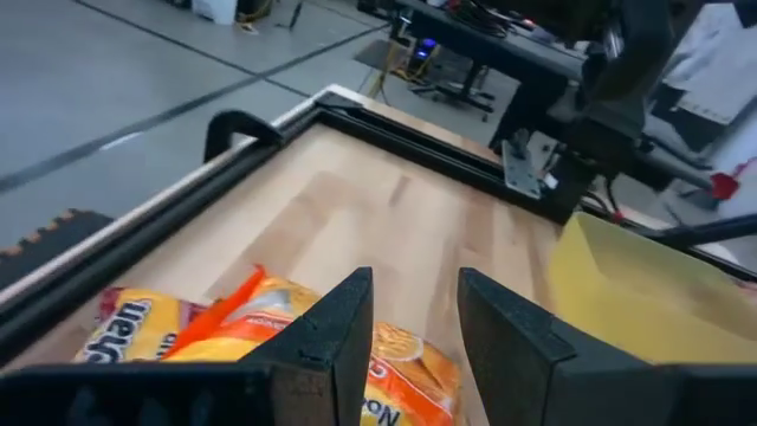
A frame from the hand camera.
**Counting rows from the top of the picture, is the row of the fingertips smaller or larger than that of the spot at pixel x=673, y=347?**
The row number is smaller for the fingertips.

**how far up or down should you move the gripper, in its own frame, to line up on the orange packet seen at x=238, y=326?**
Shift 5.5 cm down.

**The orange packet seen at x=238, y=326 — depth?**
Maybe 18.0 cm.

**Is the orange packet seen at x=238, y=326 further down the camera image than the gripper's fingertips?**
Yes.

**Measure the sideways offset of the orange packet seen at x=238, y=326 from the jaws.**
It comes to 7.8 cm left.

